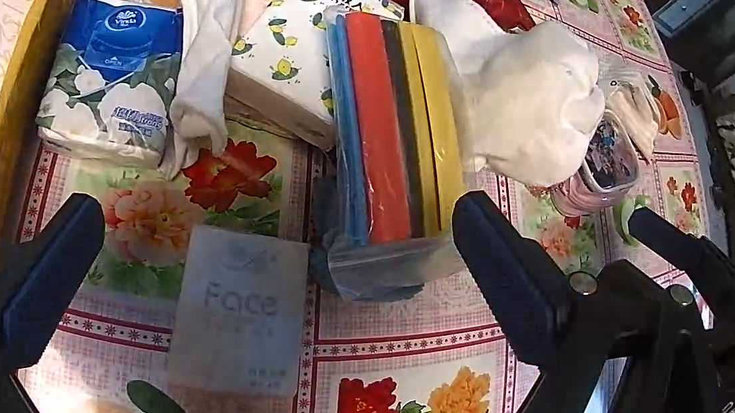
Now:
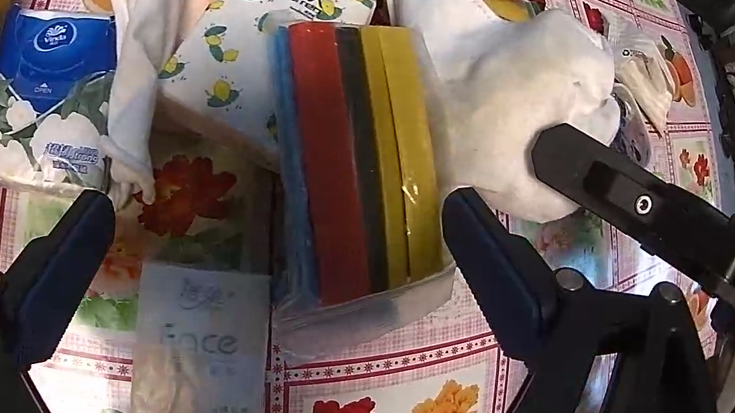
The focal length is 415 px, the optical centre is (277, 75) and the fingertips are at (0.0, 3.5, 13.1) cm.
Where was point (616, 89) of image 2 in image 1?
[606, 112]
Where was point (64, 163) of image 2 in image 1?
[130, 126]
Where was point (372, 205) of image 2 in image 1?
[411, 162]
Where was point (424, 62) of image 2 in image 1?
[446, 59]
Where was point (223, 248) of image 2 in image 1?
[262, 224]
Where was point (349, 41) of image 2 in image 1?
[390, 31]
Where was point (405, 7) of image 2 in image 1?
[426, 21]
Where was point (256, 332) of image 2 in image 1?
[296, 295]
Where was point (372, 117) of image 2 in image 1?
[410, 91]
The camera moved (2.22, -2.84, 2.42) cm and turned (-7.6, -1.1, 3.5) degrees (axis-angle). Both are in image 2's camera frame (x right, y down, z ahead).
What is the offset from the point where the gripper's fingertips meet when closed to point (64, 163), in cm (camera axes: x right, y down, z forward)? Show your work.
Same point in image 1: (130, 126)
Lens distortion: too large to triangulate
Depth by eye: about 13.0 cm
Right of the camera: about -7.5 cm
Down from the camera: about 3.1 cm
From the fingertips = (right, down, depth) - fingertips = (-7.5, 3.1, 13.0) - (0.0, 3.5, 13.1) = (-7.5, -0.4, -0.1) cm
Between the fingers? no
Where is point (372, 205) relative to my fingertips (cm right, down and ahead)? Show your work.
Same point in image 1: (411, 162)
Lens distortion: small
Corrected for the turn = (411, 162) rotated by (7.6, 1.1, -3.5) degrees = (421, 98)
Parallax in y = 98 - 205 = -107 px
Pixels from centre = 98 - 75 = 23 px
Depth = (focal length * move down - pixels from centre * move ahead) / parallax = (415 * (-2.84) - 23 * 2.42) / (-107) = (-1178.6 - 55.66) / (-107) = -1234.26 / (-107) = 11.5 cm
Right of the camera: about 2.8 cm
Down from the camera: about 3.9 cm
From the fingertips = (right, down, depth) - fingertips = (2.8, 3.9, 11.5) - (0.0, 3.5, 13.1) = (2.8, 0.4, -1.6) cm
Between the fingers? maybe
